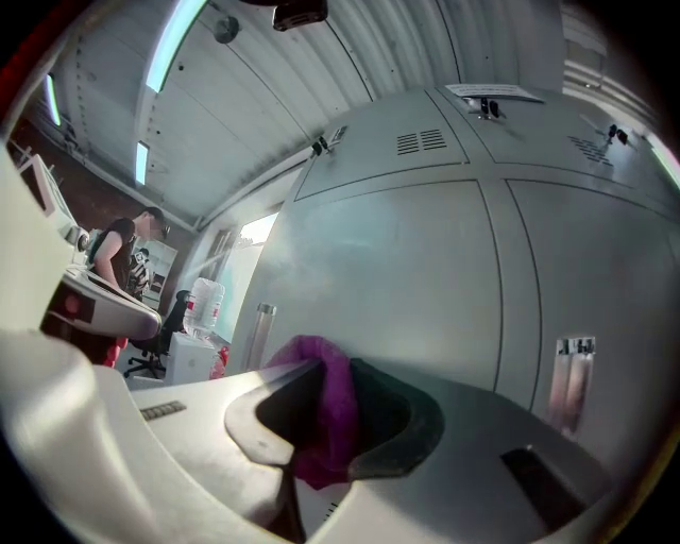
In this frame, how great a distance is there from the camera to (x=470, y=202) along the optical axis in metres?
0.11

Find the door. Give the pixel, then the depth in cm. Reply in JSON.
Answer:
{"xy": [404, 277], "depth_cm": 11.9}

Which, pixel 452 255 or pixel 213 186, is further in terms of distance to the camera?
pixel 213 186

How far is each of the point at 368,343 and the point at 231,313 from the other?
204.4 centimetres

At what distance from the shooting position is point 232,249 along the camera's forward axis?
2.35m

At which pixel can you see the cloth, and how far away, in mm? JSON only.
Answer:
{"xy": [325, 413], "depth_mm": 82}

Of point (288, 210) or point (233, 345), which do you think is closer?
point (233, 345)

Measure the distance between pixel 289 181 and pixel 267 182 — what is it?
38.5 cm

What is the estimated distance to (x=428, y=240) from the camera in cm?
12.0

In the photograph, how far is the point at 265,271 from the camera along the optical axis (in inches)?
8.47

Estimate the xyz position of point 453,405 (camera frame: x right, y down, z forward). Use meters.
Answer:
(0.071, 0.080, 0.070)

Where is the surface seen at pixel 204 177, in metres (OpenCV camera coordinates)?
(-2.162, -1.583, 1.883)

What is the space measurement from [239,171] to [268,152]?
0.63 m

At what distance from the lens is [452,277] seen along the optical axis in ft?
0.33

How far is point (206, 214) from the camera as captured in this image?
2894 millimetres

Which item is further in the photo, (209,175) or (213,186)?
(213,186)

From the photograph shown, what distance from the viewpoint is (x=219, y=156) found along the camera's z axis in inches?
60.40

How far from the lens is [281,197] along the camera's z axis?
1871 millimetres

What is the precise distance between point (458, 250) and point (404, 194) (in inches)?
3.22
